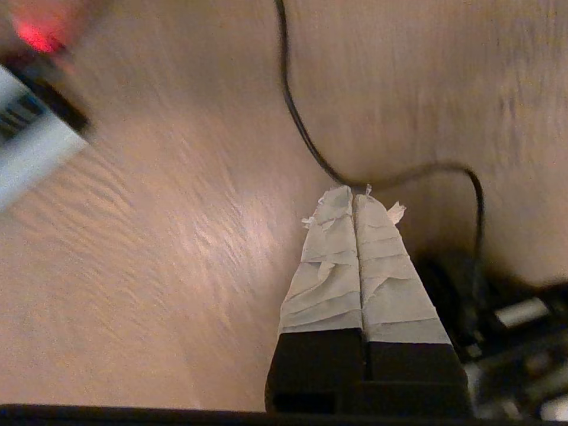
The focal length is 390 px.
Input: At what distance from the camera does the point at <384, 161> appear?
[1] 26.8cm
[2] 127.1cm
[3] 58.4cm
[4] 12.3cm
Output: 3
Input: depth of the point at <542, 51>
[1] 36.8cm
[2] 57.3cm
Output: 2
Input: Between the point at <536, 192> and the point at <243, 140>, what's closest to the camera?
[1] the point at <536, 192>
[2] the point at <243, 140>
Output: 2
Input: So how far away from us is the point at <251, 109> in this picture?
[1] 50.4cm
[2] 12.2cm
[3] 24.7cm
Output: 1
Input: Is the point at <174, 363> less than 30cm from the camera?
[1] Yes
[2] No
Output: 2
Input: Say the depth of the point at <460, 32>.
[1] 53.0cm
[2] 178.6cm
[3] 28.9cm
[4] 97.3cm
Output: 1
Input: I need the actual distance from the point at <384, 161> to the point at <536, 192>, not the on-screen one.
[1] 64.6cm
[2] 120.7cm
[3] 34.6cm
Output: 3
